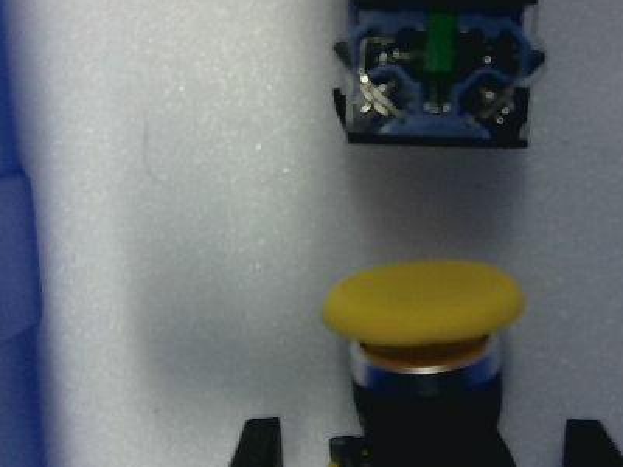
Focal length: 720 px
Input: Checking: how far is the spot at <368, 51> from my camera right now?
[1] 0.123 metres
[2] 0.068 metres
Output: 1
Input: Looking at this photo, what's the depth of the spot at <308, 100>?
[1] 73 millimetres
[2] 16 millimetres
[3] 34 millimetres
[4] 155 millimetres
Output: 4
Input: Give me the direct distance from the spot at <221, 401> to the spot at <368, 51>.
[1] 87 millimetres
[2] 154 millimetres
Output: 1
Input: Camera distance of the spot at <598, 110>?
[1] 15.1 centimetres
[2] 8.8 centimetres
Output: 1
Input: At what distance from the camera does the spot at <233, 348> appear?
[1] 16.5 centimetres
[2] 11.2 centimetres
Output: 1
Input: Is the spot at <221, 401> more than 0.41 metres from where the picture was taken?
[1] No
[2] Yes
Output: 1
